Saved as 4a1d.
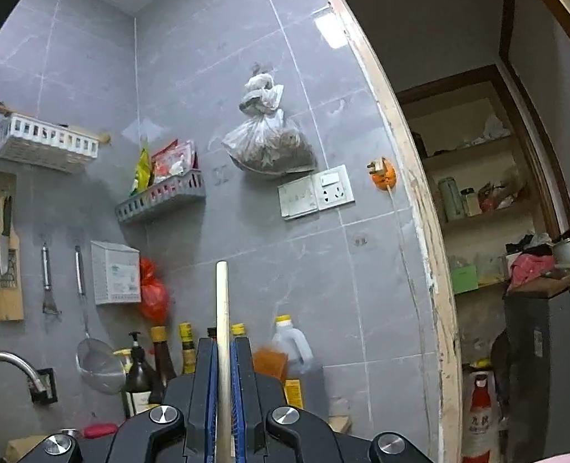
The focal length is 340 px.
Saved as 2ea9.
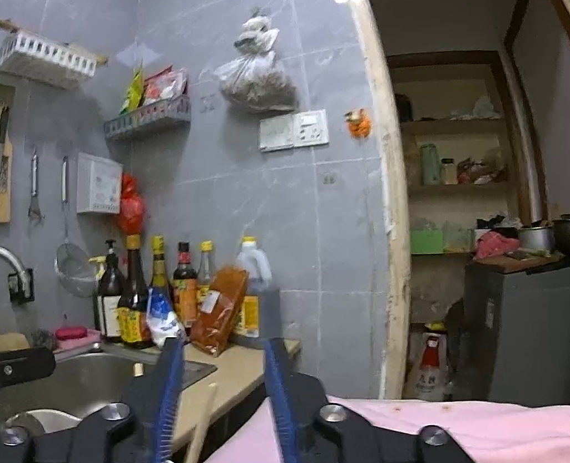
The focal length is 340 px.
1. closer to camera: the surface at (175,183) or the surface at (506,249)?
The surface at (175,183).
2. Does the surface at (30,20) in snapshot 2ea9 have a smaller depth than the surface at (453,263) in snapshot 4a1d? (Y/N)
Y.
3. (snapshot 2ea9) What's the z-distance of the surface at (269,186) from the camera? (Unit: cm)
83.1cm.
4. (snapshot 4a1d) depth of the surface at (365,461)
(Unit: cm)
6.4cm.
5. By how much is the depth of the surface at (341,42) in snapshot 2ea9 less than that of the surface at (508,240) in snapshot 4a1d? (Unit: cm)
89.1cm.
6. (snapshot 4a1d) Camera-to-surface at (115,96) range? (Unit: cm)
99.9cm.
